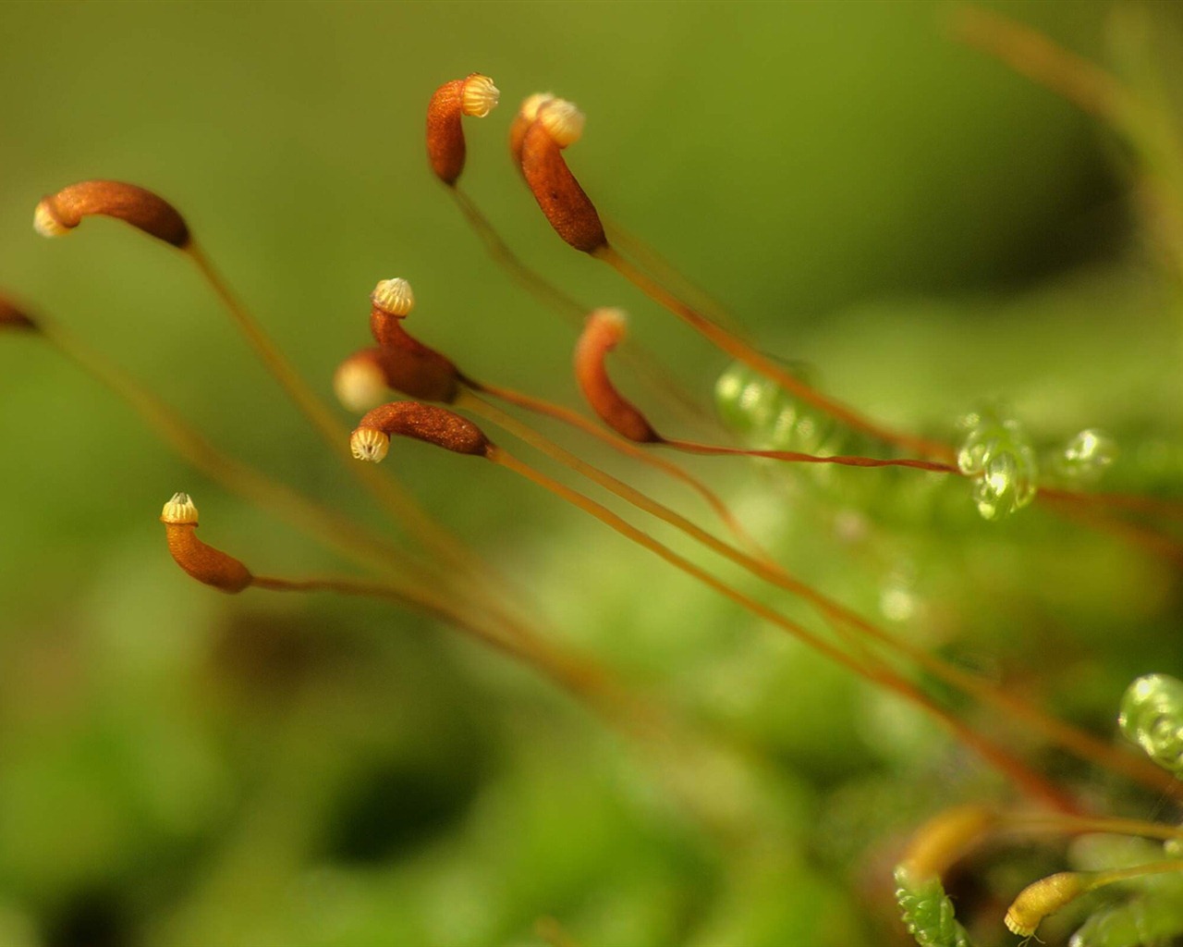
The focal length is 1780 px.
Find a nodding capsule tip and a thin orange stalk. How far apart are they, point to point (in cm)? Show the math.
Nodding capsule tip: pixel (114, 206), depth: about 2.6 cm
Thin orange stalk: pixel (798, 633), depth: about 2.7 cm
Gap in the image plane: about 1.2 cm
Depth gap = 2.7 - 2.6 = 0.1 cm
Distance = sqrt(gap in the image plane^2 + depth gap^2) = sqrt(1.2^2 + 0.1^2) = 1.2 cm
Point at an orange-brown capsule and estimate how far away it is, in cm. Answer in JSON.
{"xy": [560, 177], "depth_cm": 2.5}
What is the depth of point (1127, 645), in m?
0.031
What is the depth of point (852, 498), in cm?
2.9
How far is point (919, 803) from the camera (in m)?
0.030
